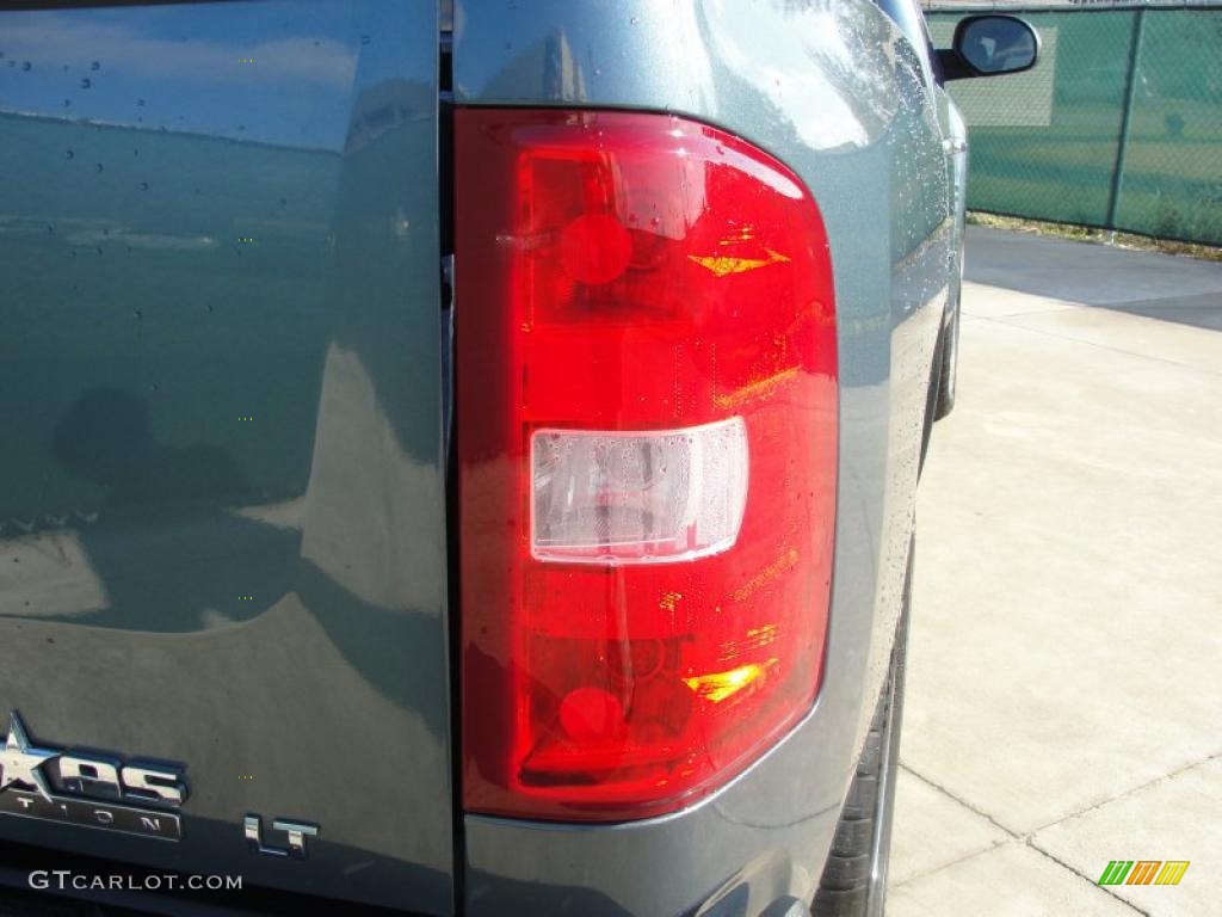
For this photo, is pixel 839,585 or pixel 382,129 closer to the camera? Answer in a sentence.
Comparing pixel 839,585 with pixel 382,129, the nearer to the camera is pixel 382,129.
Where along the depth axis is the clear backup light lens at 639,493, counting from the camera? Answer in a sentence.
The clear backup light lens at 639,493 sits 1.40 m from the camera.
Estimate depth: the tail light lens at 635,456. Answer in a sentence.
The distance from the camera to the tail light lens at 635,456 comes out to 1.39 m.
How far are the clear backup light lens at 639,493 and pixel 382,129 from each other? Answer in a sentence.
The clear backup light lens at 639,493 and pixel 382,129 sit about 0.31 m from each other.
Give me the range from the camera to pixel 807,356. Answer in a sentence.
In camera coordinates, pixel 807,356 has a depth of 1.47 m.
